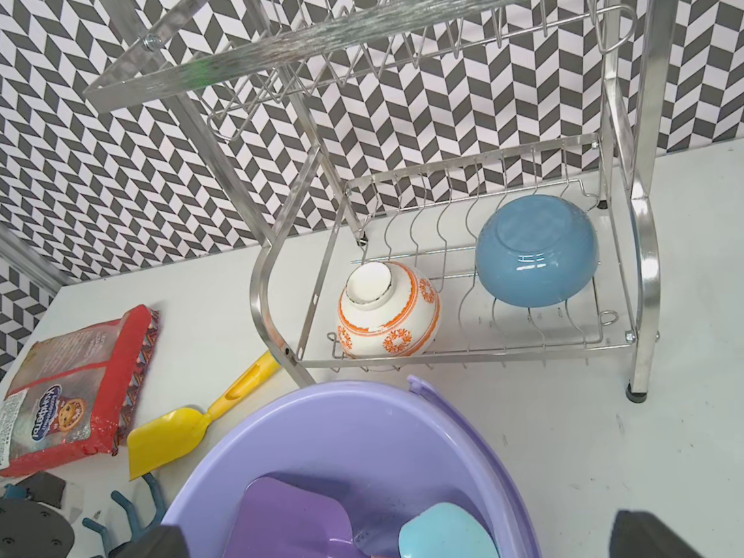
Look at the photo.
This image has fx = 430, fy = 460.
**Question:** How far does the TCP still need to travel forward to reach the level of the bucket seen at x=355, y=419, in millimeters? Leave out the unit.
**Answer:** 160

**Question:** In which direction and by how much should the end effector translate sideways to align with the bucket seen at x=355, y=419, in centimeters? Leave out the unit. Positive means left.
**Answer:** +1.3

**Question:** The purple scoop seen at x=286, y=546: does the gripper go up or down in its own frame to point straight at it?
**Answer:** down

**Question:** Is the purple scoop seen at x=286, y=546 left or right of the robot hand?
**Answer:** left

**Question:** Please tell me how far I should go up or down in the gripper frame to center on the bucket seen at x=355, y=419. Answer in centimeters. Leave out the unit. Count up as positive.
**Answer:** -11.5

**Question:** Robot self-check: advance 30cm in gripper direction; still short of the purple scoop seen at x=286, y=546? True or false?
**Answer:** false

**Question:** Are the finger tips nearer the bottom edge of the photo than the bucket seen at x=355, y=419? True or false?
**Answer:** true

